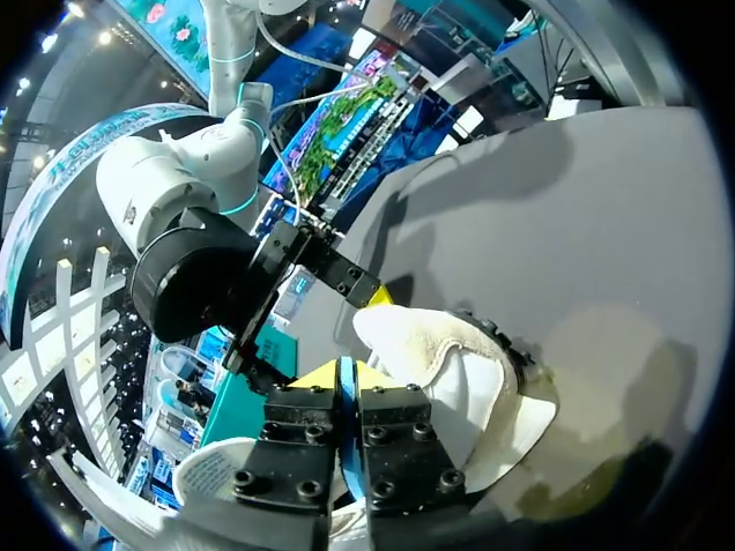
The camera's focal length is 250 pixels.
### I'm trying to figure out if point (x=394, y=223) or point (x=355, y=246) is closer to the camera. Which?
point (x=394, y=223)

### How far is point (x=373, y=411) from where the picture was taken, in cm?
7.2

### Between point (x=542, y=373) and point (x=305, y=79), how far is it, in cm?
245.5

### Depth to point (x=305, y=79), please. Use cm.
162.1

### How far away does point (x=395, y=172) sit from the point where this was shot, in cm?
75.2

### How far off is point (x=421, y=298) from whoever took this picture, in cm?
28.2

